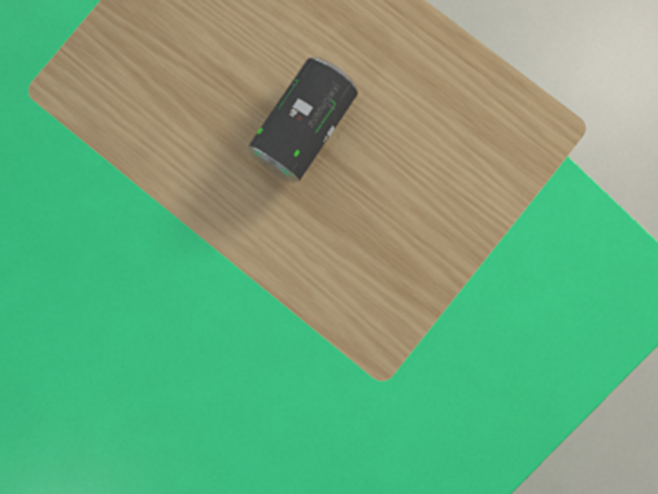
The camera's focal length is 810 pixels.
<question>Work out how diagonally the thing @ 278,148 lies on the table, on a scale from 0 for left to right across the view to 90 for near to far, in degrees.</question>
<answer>about 56 deg</answer>
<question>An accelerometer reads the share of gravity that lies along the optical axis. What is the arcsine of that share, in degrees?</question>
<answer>about 84 deg</answer>
